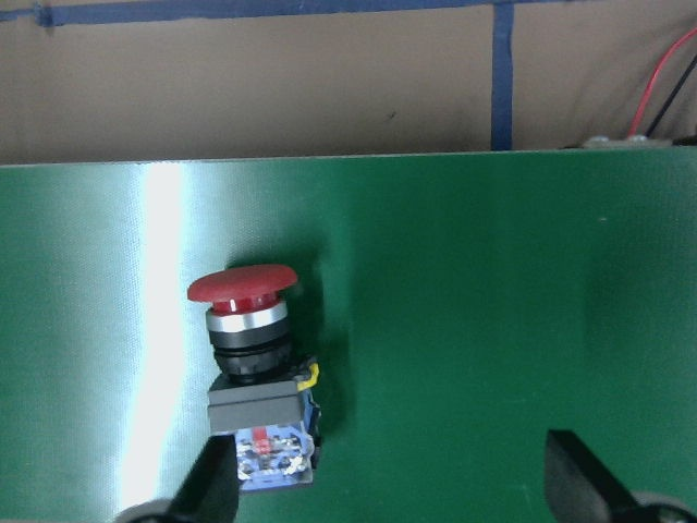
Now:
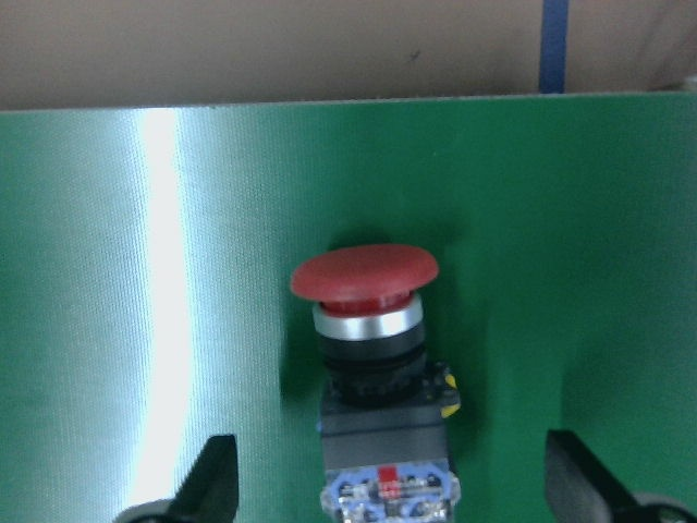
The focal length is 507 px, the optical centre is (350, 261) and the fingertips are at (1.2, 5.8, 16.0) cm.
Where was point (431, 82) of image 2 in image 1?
[405, 135]
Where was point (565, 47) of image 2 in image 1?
[511, 110]
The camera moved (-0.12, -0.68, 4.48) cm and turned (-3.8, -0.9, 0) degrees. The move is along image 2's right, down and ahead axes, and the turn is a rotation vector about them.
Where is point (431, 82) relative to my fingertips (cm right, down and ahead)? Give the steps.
Match in image 1: (405, 135)
Lens distortion: small
With the camera's turn undone = (405, 135) rotated by (3.8, 0.9, 0) degrees = (414, 98)
Disparity in x = 414 - 431 = -17 px
Pixels from centre = 414 - 350 = 64 px
Depth = (focal length * move right - pixels from centre * move ahead) / disparity = (507 * (-0.12) - 64 * 4.48) / (-17) = (-60.84 - 286.72) / (-17) = -347.56 / (-17) = 20.4 cm
Right of the camera = (x - centre x) * depth / focal length = (431 - 350) * 20.4 / 507 = 3.3 cm
Down from the camera = (y - centre y) * depth / focal length = (82 - 261) * 20.4 / 507 = -7.2 cm
Offset = (right, down, depth) - fingertips = (3.3, -7.2, 20.4) - (1.2, 5.8, 16.0) = (2.1, -13.0, 4.4) cm
Would closing now pinch that exact spot? no
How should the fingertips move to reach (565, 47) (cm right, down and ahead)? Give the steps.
Match in image 1: (511, 110)
Lens distortion: small
With the camera's turn undone = (511, 110) rotated by (3.8, 0.9, 0) degrees = (524, 72)
Disparity in x = 524 - 565 = -41 px
Pixels from centre = 524 - 350 = 174 px
Depth = (focal length * move right - pixels from centre * move ahead) / disparity = (507 * (-0.12) - 174 * 4.48) / (-41) = (-60.84 - 779.52) / (-41) = -840.36 / (-41) = 20.5 cm
Right of the camera = (x - centre x) * depth / focal length = (565 - 350) * 20.5 / 507 = 8.7 cm
Down from the camera = (y - centre y) * depth / focal length = (47 - 261) * 20.5 / 507 = -8.7 cm
Offset = (right, down, depth) - fingertips = (8.7, -8.7, 20.5) - (1.2, 5.8, 16.0) = (7.5, -14.5, 4.5) cm
Would closing now pinch that exact spot? no
